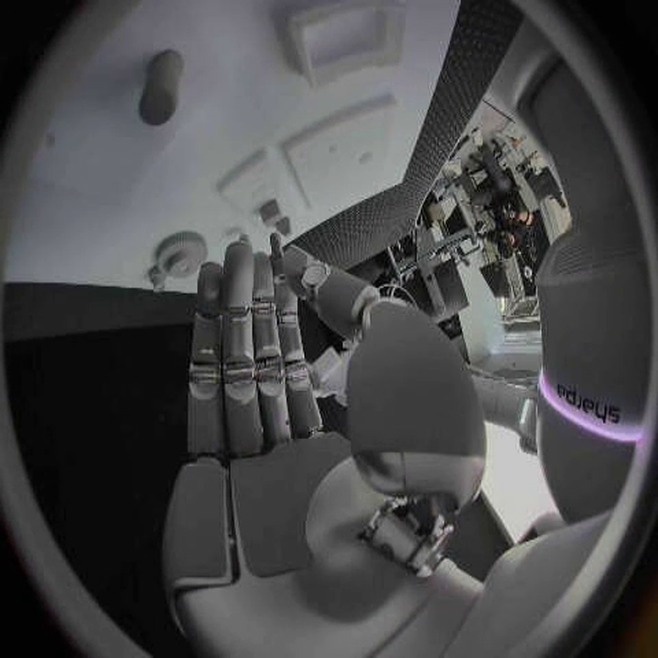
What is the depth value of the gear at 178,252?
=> 15.7 centimetres
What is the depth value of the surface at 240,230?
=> 20.8 centimetres
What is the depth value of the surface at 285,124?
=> 11.2 centimetres
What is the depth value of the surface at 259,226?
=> 22.0 centimetres
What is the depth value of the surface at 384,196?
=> 30.2 centimetres
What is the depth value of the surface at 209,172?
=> 11.4 centimetres
